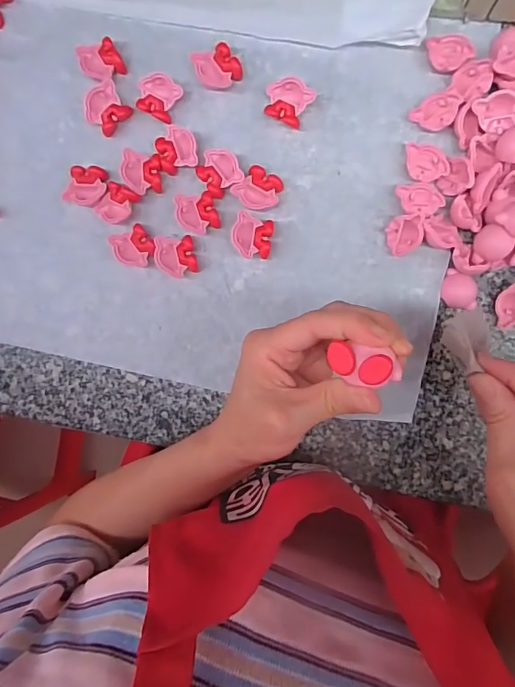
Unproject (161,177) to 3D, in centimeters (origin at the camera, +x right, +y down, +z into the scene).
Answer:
(-8.2, -14.2, 38.6)

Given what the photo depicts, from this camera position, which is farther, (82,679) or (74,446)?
(74,446)

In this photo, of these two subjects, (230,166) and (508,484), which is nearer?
(508,484)

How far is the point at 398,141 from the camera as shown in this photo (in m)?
0.370

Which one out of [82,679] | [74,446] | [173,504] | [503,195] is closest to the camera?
[82,679]

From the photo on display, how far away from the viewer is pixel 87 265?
15.59 inches

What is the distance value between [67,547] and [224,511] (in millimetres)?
116

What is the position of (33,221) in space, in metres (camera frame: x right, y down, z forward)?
(-0.201, -0.110, 0.407)

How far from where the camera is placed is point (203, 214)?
376mm

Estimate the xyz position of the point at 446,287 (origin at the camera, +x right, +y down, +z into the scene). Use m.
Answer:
(0.155, -0.046, 0.369)

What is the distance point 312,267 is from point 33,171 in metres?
0.261

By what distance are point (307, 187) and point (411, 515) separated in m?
0.335

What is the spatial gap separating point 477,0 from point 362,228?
0.587 ft

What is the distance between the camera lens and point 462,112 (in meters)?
0.344

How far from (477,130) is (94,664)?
0.414m

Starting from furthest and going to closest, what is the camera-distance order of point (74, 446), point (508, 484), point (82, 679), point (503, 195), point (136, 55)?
point (74, 446) > point (136, 55) > point (503, 195) > point (508, 484) > point (82, 679)

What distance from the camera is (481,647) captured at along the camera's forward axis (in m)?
0.240

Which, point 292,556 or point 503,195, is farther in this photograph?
point 503,195

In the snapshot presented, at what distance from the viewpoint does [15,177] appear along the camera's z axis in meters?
0.403

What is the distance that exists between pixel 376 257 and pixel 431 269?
0.046 metres

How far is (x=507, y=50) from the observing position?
1.105 ft

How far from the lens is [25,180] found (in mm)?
402

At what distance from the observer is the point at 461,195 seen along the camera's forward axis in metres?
0.353
